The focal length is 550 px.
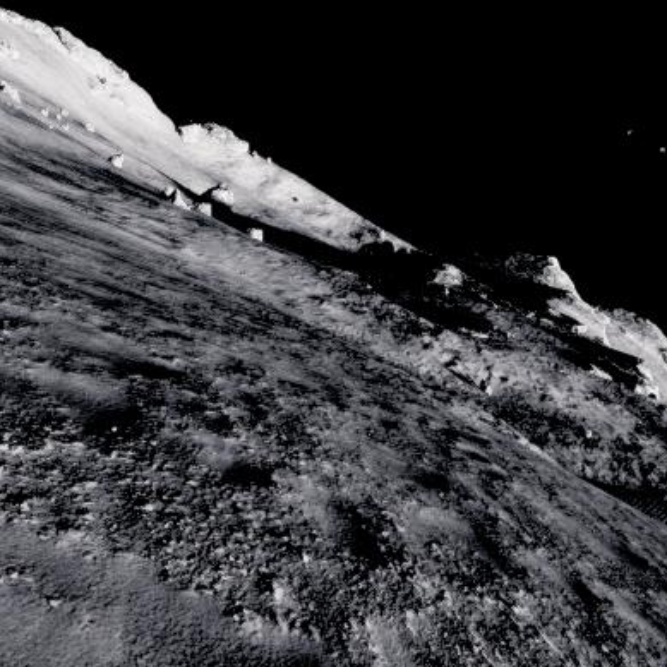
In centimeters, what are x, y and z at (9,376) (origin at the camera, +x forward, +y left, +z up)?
(392, 241, -31)

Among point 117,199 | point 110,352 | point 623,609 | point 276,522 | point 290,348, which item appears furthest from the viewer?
point 117,199

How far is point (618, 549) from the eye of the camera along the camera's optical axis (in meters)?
9.94

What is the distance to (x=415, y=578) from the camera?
444 cm

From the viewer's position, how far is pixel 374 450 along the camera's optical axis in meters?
7.78

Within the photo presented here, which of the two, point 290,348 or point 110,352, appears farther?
point 290,348

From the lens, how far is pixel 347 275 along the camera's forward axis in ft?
168

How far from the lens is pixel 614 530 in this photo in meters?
11.6

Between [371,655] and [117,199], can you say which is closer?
[371,655]

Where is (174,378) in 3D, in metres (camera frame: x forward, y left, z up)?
(6.05, 1.79, -0.47)

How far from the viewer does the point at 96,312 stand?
6.99 metres

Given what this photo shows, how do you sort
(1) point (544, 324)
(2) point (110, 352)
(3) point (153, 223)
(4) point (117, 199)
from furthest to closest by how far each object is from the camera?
(1) point (544, 324) > (4) point (117, 199) > (3) point (153, 223) > (2) point (110, 352)

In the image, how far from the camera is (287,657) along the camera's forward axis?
2738mm

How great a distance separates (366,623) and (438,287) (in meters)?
58.6

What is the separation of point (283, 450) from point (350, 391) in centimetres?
577

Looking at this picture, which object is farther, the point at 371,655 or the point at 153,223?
the point at 153,223

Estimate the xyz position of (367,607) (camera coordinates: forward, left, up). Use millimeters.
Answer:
(3608, -177, -1607)

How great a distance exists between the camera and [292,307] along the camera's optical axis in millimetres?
24360

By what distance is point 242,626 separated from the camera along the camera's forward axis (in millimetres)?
2760

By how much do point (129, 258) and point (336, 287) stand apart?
20.5 m

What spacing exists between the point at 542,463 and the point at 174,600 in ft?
50.2

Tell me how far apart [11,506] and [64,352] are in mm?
2665

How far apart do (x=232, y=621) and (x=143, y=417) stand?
2.22 metres
